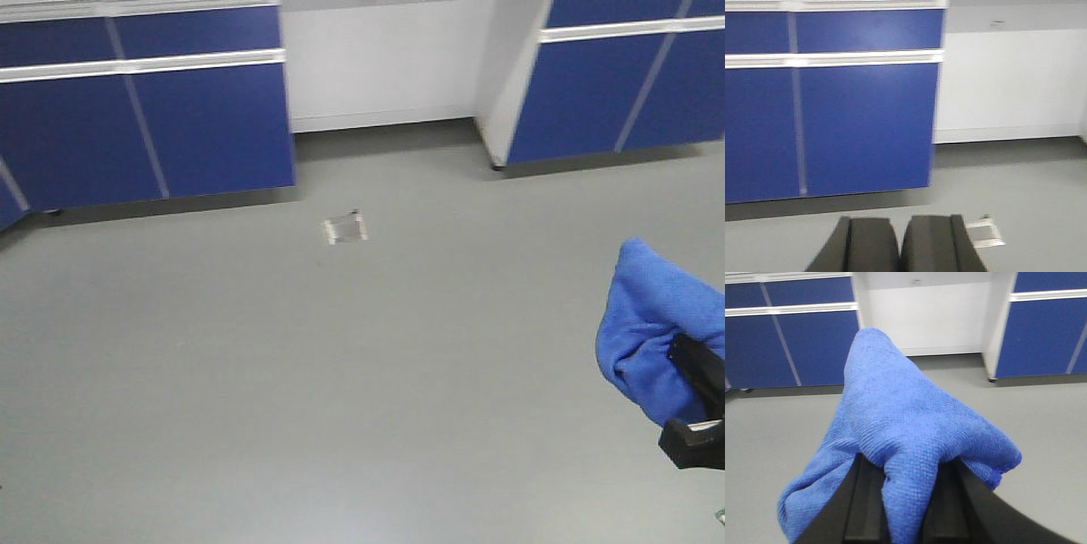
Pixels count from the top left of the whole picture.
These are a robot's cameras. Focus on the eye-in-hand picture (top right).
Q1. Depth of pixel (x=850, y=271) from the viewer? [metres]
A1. 0.10

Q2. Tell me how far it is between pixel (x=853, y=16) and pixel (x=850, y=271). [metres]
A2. 1.13

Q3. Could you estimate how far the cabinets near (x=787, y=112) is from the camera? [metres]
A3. 1.26

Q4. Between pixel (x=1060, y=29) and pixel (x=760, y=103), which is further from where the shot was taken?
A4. pixel (x=1060, y=29)

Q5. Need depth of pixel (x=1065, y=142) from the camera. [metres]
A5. 1.93

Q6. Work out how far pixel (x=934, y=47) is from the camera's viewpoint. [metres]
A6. 1.26

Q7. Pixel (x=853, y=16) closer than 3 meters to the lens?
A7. yes

